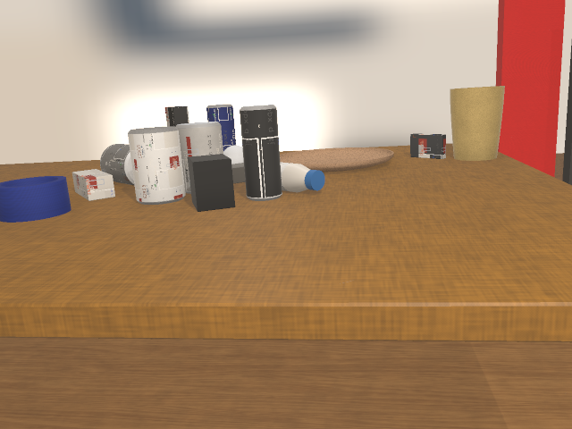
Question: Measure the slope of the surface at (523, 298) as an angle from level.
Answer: approximately 1°

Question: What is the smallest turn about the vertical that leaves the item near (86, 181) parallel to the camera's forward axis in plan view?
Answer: approximately 32°

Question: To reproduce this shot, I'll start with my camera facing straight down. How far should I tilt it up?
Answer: approximately 76°

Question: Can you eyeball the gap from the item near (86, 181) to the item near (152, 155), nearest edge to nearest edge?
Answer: approximately 0.065m

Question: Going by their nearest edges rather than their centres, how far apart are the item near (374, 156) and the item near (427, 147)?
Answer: approximately 0.058m

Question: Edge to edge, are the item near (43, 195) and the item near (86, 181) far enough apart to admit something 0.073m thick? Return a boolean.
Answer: false

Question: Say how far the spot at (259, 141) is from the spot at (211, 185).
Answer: approximately 0.092m

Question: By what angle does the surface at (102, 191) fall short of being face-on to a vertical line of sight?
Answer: approximately 90°

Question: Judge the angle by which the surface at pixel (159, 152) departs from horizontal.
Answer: approximately 90°

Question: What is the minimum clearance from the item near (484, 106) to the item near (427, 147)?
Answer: approximately 0.011m

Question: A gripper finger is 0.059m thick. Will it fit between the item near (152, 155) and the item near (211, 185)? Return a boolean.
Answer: false

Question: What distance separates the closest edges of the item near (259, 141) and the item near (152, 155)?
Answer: approximately 0.101m

